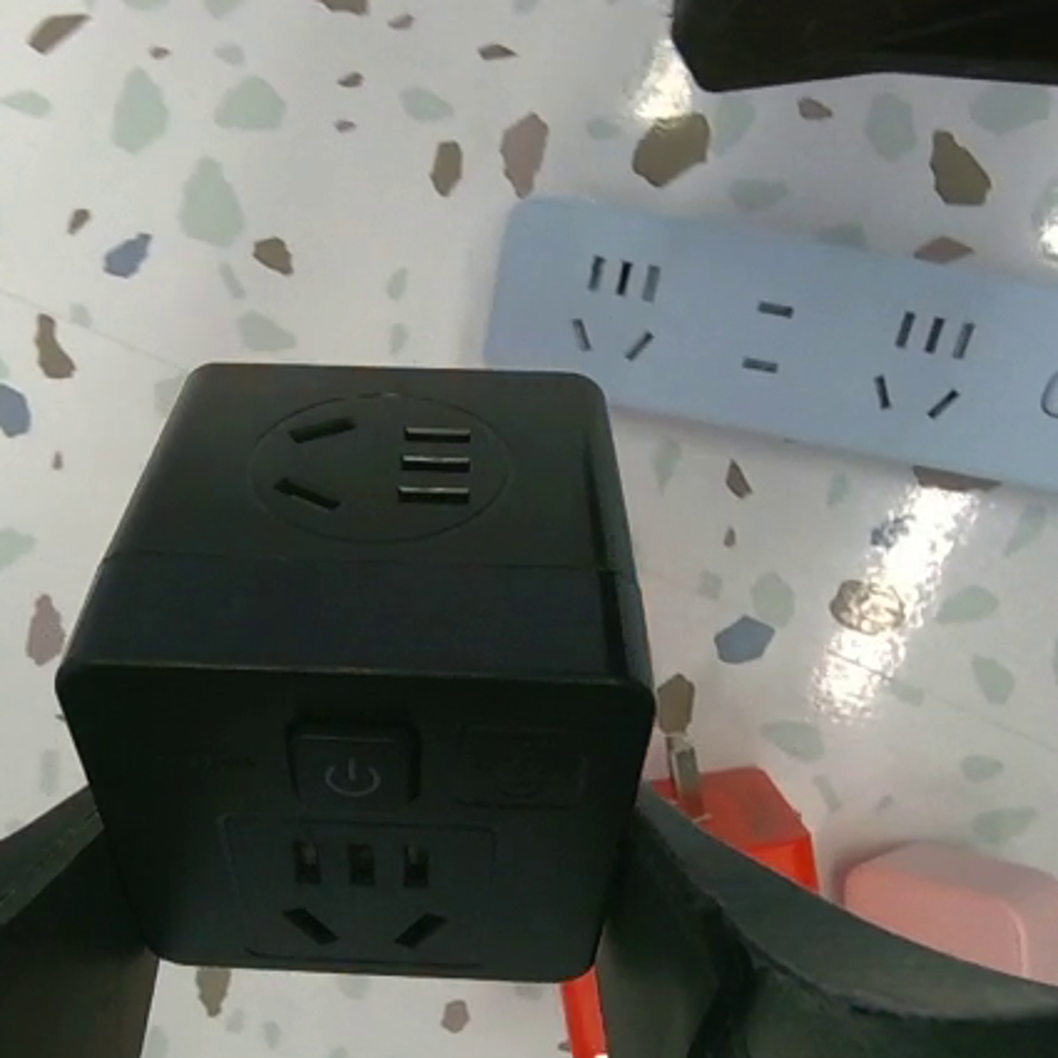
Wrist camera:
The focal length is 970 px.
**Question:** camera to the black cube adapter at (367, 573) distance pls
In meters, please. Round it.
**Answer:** roughly 0.10 m

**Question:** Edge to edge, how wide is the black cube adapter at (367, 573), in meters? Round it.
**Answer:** roughly 0.05 m

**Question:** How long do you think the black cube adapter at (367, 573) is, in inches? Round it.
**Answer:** roughly 3 in

